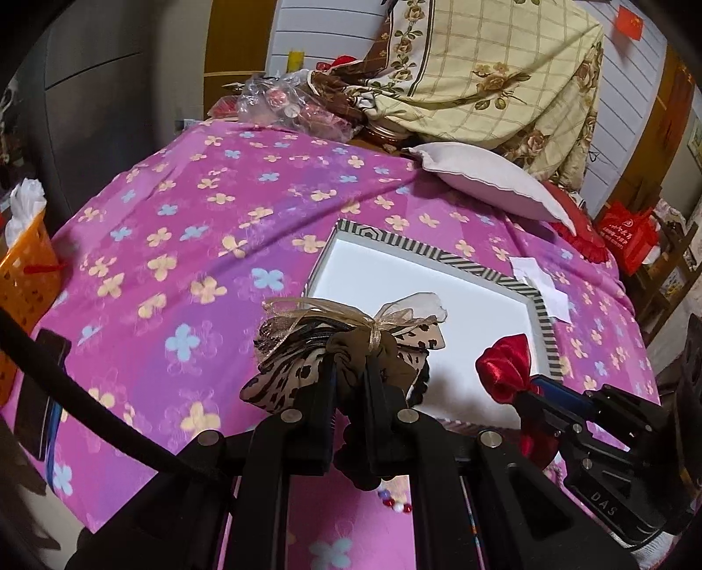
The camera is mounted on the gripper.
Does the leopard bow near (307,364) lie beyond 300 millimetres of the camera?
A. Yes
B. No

B

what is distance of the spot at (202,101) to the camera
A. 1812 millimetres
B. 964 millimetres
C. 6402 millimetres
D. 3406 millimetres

B

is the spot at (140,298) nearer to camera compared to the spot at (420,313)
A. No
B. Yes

A

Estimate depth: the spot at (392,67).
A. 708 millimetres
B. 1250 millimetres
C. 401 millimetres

A

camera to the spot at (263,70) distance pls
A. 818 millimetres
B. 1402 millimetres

A

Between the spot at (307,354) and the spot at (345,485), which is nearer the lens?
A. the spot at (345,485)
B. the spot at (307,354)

B

